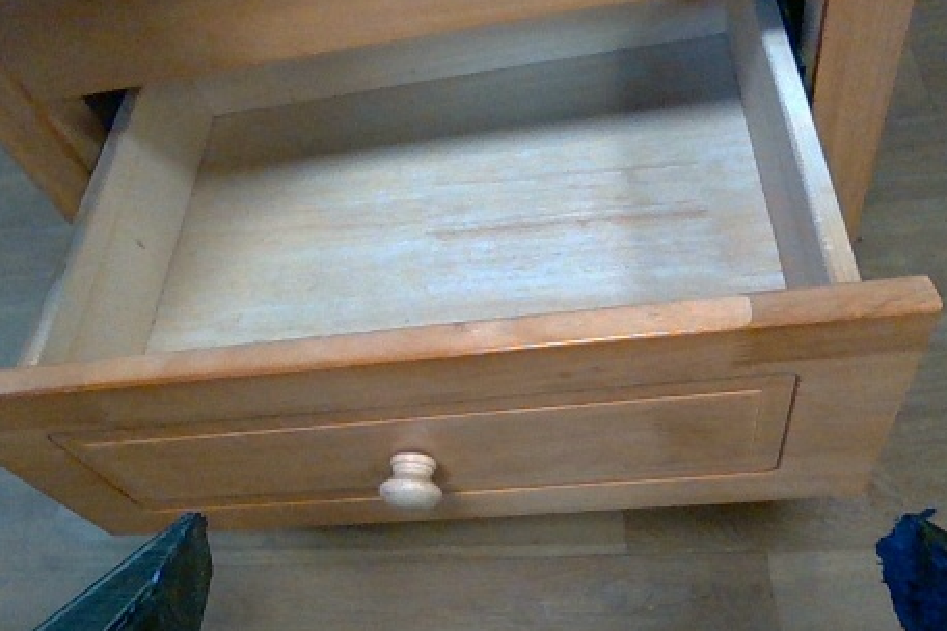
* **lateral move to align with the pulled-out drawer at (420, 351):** left by 2 centimeters
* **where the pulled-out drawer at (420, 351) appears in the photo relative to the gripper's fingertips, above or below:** above
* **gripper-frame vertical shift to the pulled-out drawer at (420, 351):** down by 7 centimeters
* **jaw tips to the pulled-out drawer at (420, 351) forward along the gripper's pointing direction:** 16 centimeters
